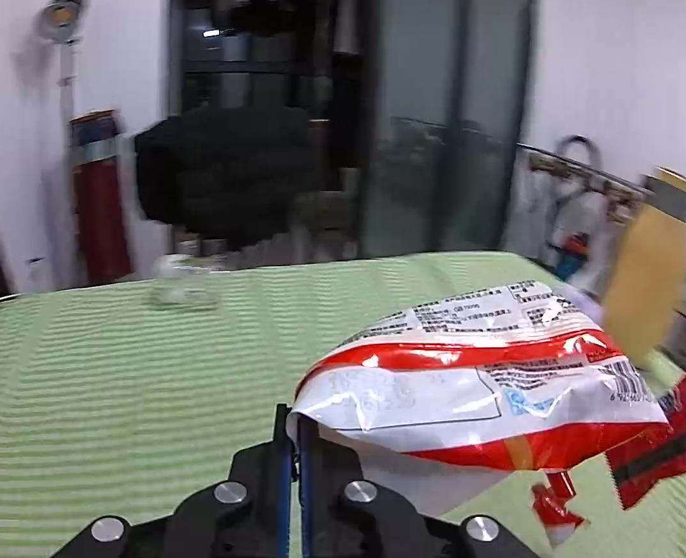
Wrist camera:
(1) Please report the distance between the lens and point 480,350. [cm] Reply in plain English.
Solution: Along the camera's viewing axis, point 480,350 is 11.9 cm out.
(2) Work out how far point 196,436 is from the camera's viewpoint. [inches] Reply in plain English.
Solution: Relative to the camera, point 196,436 sits at a depth of 12.6 in.
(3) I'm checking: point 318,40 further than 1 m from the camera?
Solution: yep
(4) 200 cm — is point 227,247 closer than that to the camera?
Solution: yep
